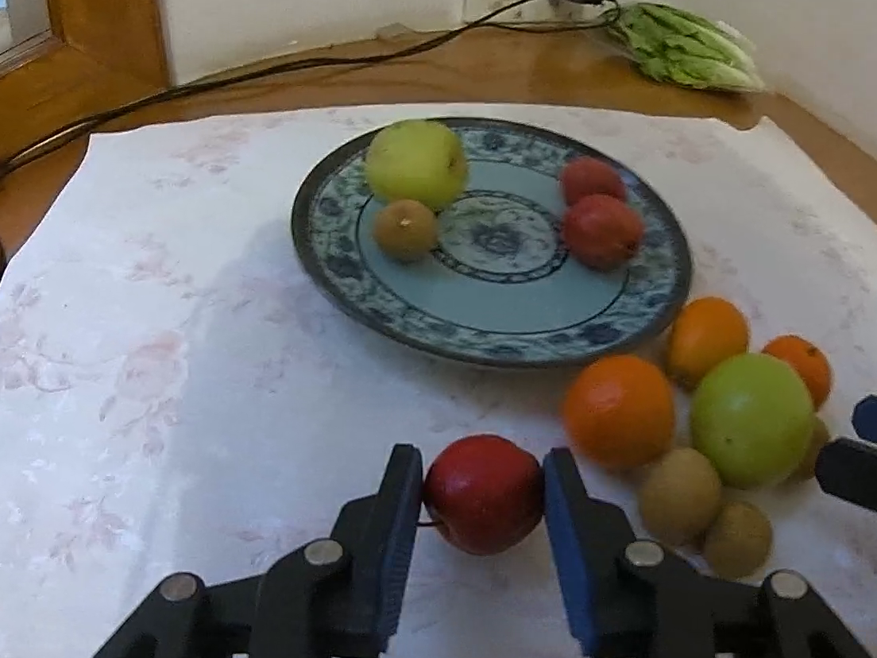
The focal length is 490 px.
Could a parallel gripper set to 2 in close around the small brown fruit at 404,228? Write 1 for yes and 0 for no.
1
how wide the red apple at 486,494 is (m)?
approximately 0.028 m
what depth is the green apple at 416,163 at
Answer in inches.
approximately 7.3 in
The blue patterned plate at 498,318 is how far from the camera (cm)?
approximately 18.1 cm
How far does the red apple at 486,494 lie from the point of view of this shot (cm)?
approximately 10.5 cm
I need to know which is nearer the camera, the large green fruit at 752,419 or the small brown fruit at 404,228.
the large green fruit
